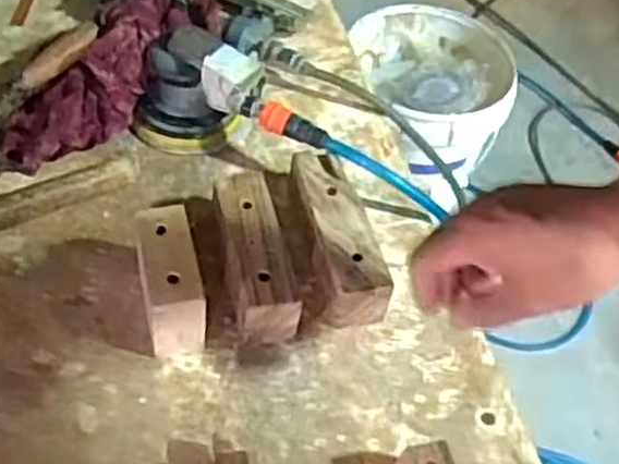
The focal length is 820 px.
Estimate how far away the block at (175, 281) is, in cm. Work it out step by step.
Opposite edges: (158, 207), (185, 355)
True size ≈ 11.7 cm
Size in the image = √((185 - 158)² + (355 - 207)²) = 150 px
Distance = focal length · true size / size in the image = 820 · 11.7 / 150 = 64.0 cm
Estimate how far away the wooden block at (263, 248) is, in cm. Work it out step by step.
Opposite edges: (233, 174), (276, 344)
True size ≈ 14.3 cm
Size in the image = √((276 - 233)² + (344 - 174)²) = 175 px
Distance = focal length · true size / size in the image = 820 · 14.3 / 175 = 67.0 cm
